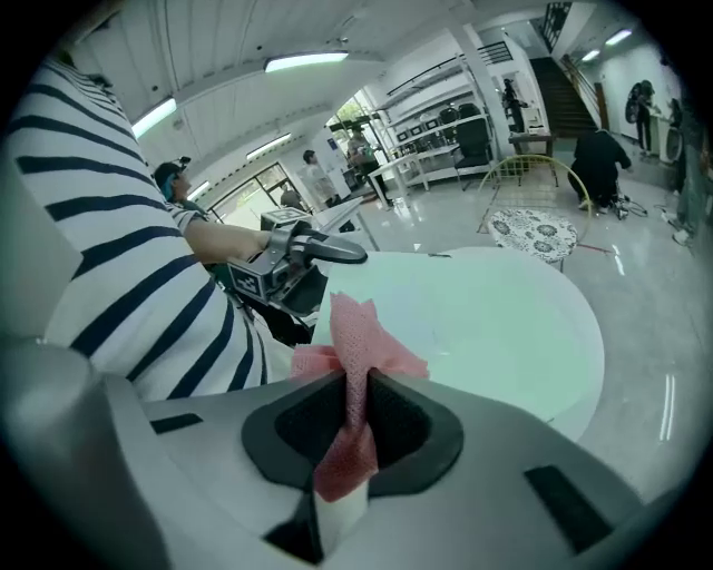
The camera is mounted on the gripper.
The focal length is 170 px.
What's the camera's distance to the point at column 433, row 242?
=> Roughly 69.5 in
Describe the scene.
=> A gripper holds a piece of pink fabric over a pale table, next to a person in a striped top. Behind them is a bright, open room with a shiny floor, shelves, chairs and a staircase. Several other people are around the room.
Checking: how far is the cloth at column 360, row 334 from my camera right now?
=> Roughly 4.4 in
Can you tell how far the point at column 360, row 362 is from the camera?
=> Roughly 4.1 in
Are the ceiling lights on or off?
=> On
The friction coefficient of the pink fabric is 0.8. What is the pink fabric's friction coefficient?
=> The pink fabric's friction coefficient is 0.8.
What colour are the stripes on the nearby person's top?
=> Dark navy and white
